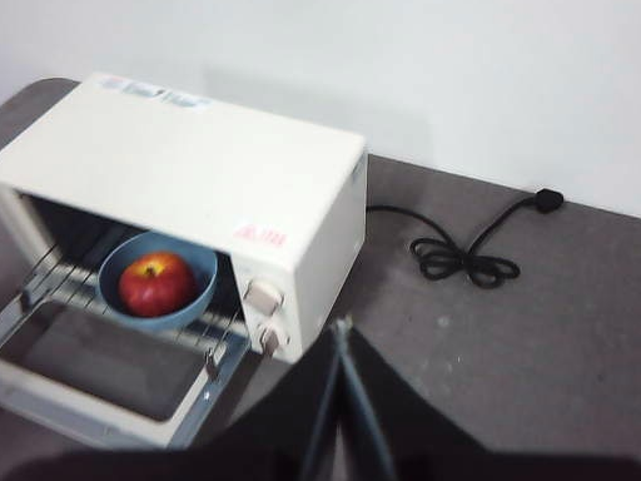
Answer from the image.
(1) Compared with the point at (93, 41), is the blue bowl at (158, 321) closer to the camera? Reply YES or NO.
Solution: YES
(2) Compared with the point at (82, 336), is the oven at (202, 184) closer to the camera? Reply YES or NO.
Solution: YES
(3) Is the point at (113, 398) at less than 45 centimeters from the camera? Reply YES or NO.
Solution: NO
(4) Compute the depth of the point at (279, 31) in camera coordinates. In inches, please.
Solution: Approximately 31.6 inches
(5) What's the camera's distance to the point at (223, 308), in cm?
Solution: Approximately 66.5 centimeters
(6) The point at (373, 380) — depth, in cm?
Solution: Approximately 10.1 centimeters
